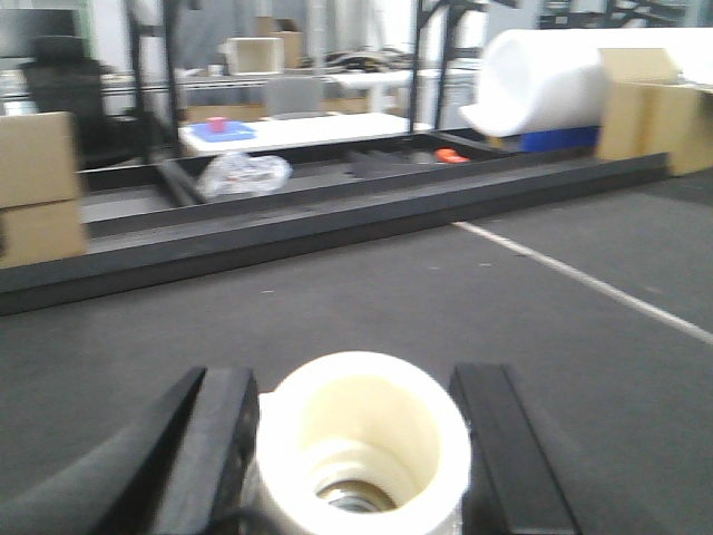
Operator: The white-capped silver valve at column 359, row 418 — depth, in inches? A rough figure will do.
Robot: 6 inches, roughly.
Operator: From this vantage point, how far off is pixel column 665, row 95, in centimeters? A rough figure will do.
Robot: I'd say 151 centimeters.
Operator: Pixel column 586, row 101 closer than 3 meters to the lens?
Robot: yes
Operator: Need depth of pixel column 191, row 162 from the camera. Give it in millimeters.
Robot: About 1529 millimeters.
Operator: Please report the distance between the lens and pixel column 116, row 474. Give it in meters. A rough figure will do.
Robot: 0.08 meters.
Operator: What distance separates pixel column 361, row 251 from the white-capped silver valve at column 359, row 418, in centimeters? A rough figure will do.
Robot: Estimated: 89 centimeters.
